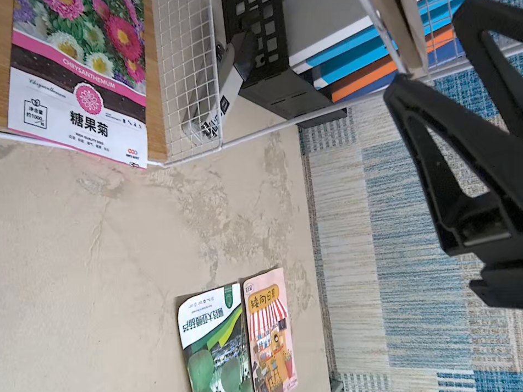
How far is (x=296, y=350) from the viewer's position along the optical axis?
0.571 m

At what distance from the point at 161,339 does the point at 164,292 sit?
4.2 centimetres

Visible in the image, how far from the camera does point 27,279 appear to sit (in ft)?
0.849

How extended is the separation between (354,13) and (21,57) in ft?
1.134

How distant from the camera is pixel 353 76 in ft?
2.013

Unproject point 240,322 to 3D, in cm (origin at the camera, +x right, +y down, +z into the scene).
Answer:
(-2.6, 15.1, 45.3)

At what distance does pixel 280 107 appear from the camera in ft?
2.024

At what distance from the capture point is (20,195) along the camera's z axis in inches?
10.53

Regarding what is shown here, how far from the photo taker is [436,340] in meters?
0.632

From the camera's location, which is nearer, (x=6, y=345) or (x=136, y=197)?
(x=6, y=345)

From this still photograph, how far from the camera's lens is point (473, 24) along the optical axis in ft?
0.541

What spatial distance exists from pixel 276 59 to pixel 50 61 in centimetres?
28.8

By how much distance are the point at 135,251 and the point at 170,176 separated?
0.297 feet

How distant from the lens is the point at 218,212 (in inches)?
18.06

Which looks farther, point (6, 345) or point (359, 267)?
point (359, 267)

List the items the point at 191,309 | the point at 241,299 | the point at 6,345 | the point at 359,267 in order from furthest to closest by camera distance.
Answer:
1. the point at 359,267
2. the point at 241,299
3. the point at 191,309
4. the point at 6,345

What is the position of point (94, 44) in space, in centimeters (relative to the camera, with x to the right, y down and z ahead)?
(-14.0, -11.9, 33.5)

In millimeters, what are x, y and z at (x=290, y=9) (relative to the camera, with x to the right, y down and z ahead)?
(41, -230, 518)

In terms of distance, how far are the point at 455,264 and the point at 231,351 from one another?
1.416ft

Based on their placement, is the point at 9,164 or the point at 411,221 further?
the point at 411,221

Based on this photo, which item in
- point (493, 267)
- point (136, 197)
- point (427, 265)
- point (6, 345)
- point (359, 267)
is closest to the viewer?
point (493, 267)

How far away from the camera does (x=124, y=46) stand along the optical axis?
1.190ft

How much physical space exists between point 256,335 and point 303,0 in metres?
0.417
